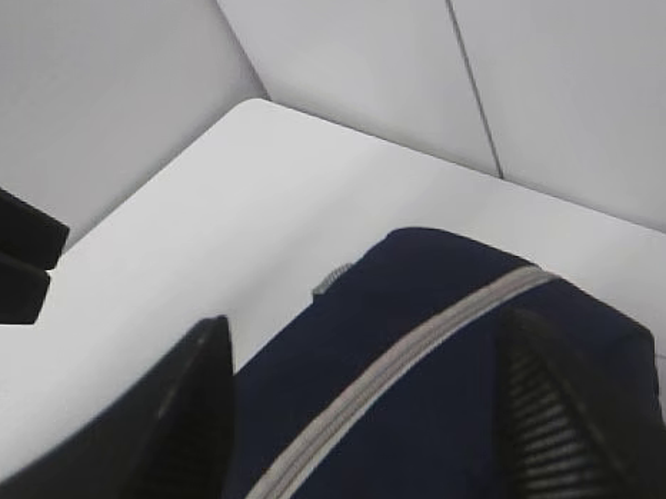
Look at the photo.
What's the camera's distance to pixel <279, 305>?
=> Around 62.6 cm.
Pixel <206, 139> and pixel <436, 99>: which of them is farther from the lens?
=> It would be pixel <206, 139>.
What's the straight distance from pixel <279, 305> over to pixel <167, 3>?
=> My estimate is 40.5 cm.
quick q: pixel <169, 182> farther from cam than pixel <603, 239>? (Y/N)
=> Y
